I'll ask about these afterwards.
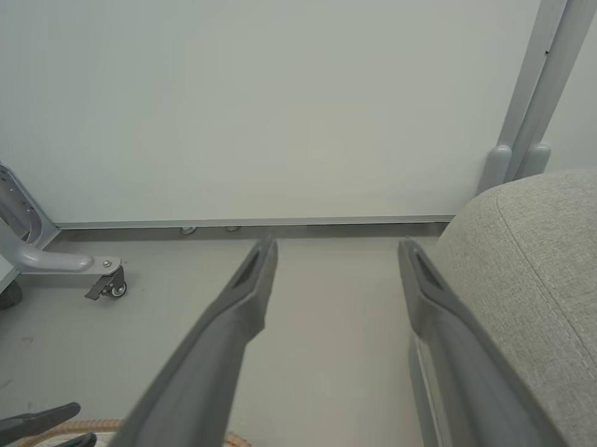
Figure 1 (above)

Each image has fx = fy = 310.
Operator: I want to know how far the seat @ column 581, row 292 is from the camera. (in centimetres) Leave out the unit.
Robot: 17.0
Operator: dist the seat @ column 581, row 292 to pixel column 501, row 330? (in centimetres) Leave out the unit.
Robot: 5.6
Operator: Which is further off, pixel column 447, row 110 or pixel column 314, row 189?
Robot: pixel column 314, row 189
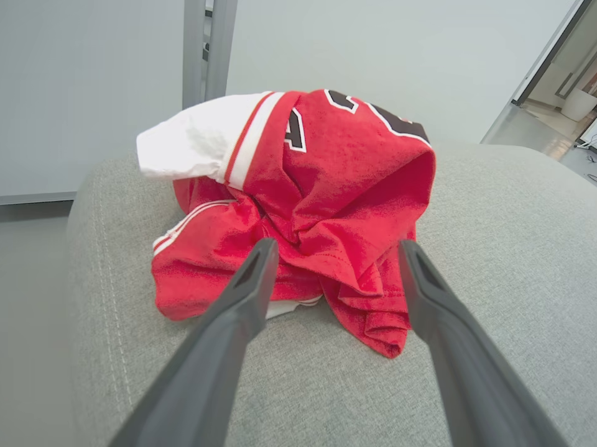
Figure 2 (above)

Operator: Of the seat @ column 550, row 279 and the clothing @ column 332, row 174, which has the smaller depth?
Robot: clothing
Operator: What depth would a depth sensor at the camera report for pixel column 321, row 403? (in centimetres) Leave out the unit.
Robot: 18.0
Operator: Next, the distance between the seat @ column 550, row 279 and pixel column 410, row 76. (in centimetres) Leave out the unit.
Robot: 59.5
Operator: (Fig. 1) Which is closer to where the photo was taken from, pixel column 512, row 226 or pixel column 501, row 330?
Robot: pixel column 501, row 330
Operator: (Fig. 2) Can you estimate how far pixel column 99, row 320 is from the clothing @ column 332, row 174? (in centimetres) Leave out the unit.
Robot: 19.2
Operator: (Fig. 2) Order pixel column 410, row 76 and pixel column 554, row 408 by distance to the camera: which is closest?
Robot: pixel column 554, row 408
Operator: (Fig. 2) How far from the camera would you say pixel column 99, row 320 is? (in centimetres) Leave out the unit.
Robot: 22.3
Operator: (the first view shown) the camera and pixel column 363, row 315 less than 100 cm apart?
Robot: Yes
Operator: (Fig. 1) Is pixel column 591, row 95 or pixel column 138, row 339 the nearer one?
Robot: pixel column 591, row 95
